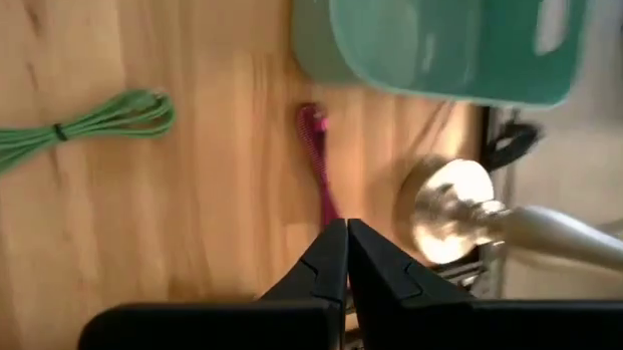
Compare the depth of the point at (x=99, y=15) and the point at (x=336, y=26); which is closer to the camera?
the point at (x=336, y=26)

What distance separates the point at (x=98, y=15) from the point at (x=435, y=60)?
about 33 cm

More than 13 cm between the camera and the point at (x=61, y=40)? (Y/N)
Y

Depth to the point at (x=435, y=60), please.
about 37 cm

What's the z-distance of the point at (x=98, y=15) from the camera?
about 25 cm

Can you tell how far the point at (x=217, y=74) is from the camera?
about 29 cm

